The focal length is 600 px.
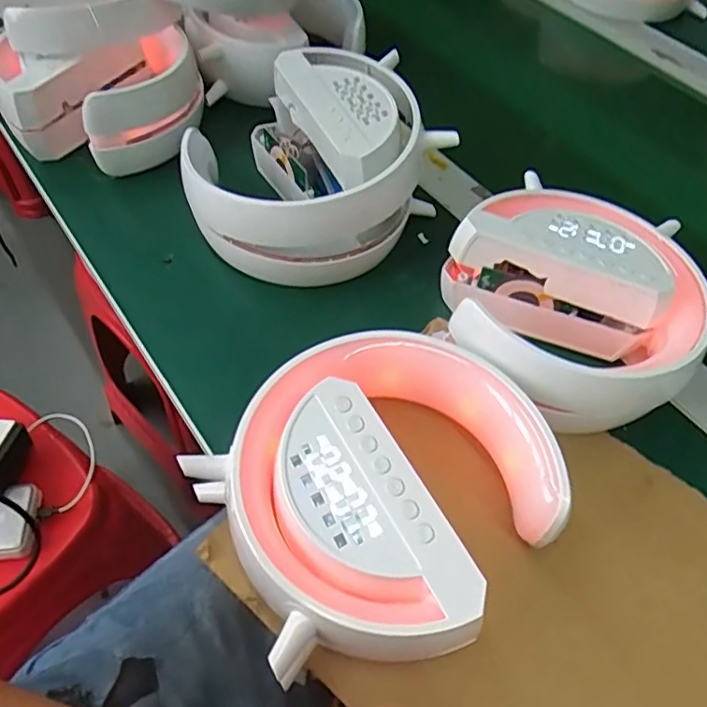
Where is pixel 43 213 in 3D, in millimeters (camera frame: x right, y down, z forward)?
(-719, -324, 1387)

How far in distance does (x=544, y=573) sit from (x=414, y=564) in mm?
91

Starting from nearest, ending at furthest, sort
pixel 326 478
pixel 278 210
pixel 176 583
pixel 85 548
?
pixel 326 478
pixel 278 210
pixel 176 583
pixel 85 548

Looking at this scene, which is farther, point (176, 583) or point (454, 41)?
point (454, 41)

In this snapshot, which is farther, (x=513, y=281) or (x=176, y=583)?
(x=176, y=583)

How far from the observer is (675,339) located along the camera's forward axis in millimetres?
331

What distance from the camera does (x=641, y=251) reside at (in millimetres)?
354

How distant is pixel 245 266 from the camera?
0.393 metres

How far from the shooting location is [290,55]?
0.415 m

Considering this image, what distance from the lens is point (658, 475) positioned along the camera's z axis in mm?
333

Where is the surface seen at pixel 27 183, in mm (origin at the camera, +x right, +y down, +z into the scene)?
(-697, -363, 1278)

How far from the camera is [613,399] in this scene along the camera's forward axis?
32.1 cm

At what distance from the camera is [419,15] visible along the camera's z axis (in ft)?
3.466

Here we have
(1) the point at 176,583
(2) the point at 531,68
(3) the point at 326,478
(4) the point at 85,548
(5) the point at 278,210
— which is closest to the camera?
(3) the point at 326,478

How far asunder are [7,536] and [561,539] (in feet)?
1.719

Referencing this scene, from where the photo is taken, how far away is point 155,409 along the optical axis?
118.7cm

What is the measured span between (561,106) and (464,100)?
176 millimetres

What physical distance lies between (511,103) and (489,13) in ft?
0.550

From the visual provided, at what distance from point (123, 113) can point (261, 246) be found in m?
0.164

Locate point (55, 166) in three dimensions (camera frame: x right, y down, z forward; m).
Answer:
(-0.234, -0.146, 0.469)

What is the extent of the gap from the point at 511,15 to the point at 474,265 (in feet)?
2.448

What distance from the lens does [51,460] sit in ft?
2.243

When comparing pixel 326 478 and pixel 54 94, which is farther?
pixel 54 94
